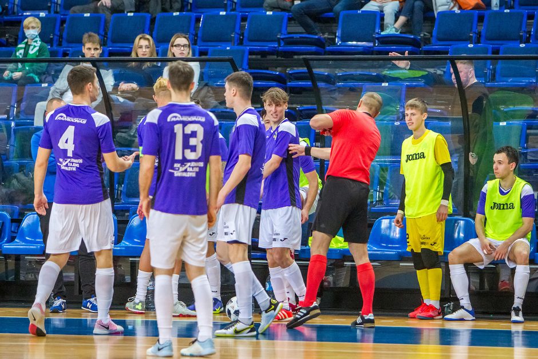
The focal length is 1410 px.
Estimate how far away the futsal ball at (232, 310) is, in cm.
1250.8
